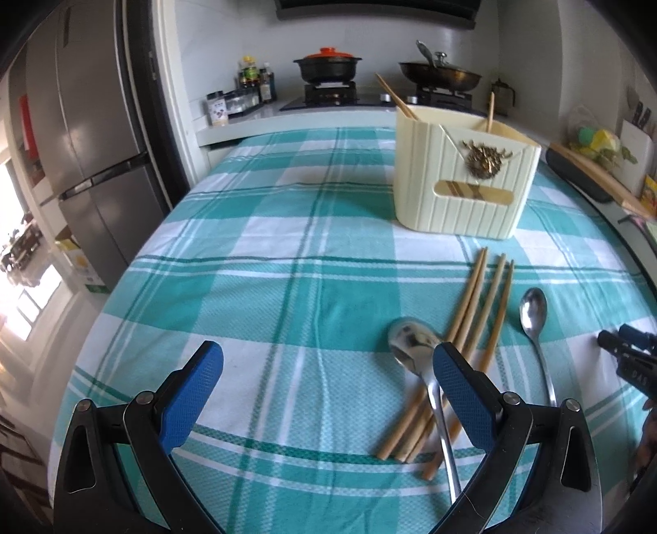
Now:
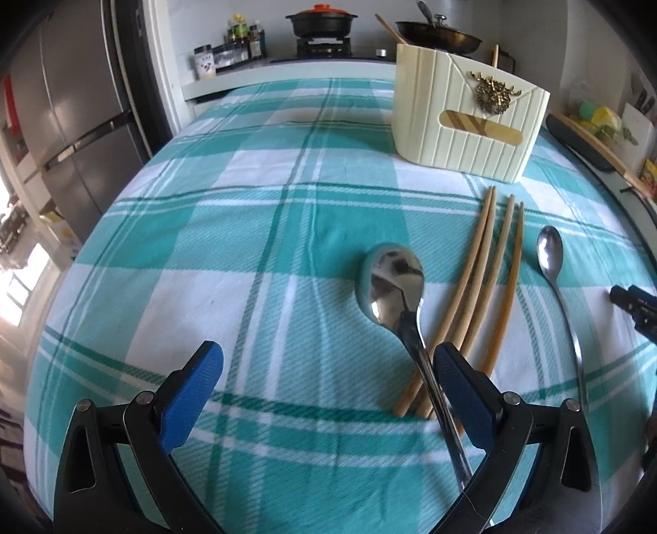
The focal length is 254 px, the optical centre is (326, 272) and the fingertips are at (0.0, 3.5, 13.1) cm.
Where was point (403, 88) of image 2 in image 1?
[401, 160]
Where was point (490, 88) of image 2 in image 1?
[481, 155]
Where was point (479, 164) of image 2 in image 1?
[473, 226]
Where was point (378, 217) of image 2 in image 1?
[376, 291]
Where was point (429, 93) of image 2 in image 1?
[424, 166]
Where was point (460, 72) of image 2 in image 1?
[453, 143]
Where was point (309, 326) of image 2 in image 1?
[314, 389]
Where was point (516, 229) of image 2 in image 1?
[503, 289]
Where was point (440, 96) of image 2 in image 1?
[434, 167]
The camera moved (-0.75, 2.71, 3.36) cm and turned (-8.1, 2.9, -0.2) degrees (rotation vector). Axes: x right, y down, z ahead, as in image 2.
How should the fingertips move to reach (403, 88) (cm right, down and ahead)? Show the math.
Match in image 1: (401, 160)
Lens distortion: too large to triangulate
Estimated depth ≈ 20.2 cm
Right of the camera ≈ 7.9 cm
Down from the camera ≈ -18.9 cm
From the fingertips = (right, down, depth) − fingertips = (7.9, -18.9, 20.2) − (0.0, 3.5, 13.1) = (7.9, -22.4, 7.1) cm
Would closing now pinch that exact spot? no
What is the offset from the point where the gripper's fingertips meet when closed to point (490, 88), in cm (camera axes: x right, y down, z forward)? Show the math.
Match in image 1: (481, 155)
Lens distortion: too large to triangulate
Estimated depth ≈ 14.5 cm
Right of the camera ≈ 14.6 cm
Down from the camera ≈ -16.4 cm
From the fingertips = (right, down, depth) − fingertips = (14.6, -16.4, 14.5) − (0.0, 3.5, 13.1) = (14.6, -19.9, 1.4) cm
Would closing now pinch that exact spot? no
